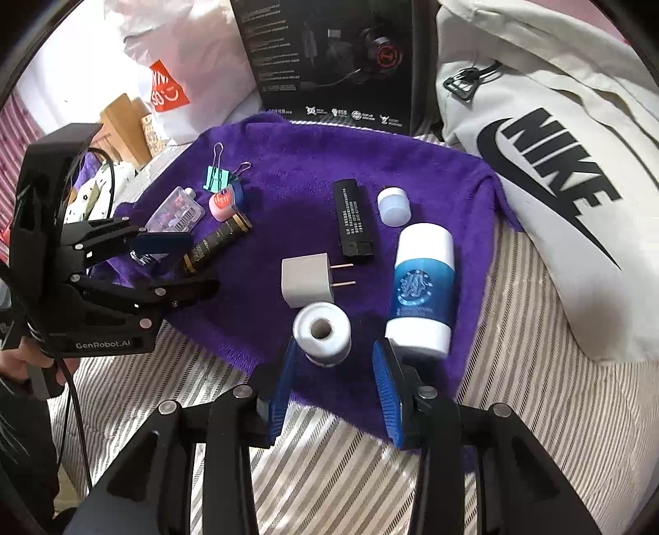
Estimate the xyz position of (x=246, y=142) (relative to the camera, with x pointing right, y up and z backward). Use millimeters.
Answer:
(-102, 158, -249)

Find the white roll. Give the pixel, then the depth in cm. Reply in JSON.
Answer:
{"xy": [322, 332], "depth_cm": 13.3}

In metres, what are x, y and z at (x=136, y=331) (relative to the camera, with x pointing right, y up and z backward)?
(-0.103, -0.027, -0.099)

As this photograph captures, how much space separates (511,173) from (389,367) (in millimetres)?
165

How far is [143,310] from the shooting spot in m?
0.116

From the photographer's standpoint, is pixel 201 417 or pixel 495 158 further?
pixel 495 158

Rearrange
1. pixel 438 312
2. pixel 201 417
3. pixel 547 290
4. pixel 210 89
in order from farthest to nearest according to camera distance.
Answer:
pixel 210 89 > pixel 547 290 > pixel 438 312 > pixel 201 417

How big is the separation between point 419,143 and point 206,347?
22.1 centimetres

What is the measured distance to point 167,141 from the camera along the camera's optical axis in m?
0.333

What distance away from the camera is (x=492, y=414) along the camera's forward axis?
62mm

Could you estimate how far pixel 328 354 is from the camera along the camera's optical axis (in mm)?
121

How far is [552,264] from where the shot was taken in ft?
0.441

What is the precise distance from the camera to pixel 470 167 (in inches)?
6.64

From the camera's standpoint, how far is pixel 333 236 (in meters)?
0.188

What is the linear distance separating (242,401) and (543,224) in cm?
20.0

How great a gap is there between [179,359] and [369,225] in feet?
0.595

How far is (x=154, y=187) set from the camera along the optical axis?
22.5 cm
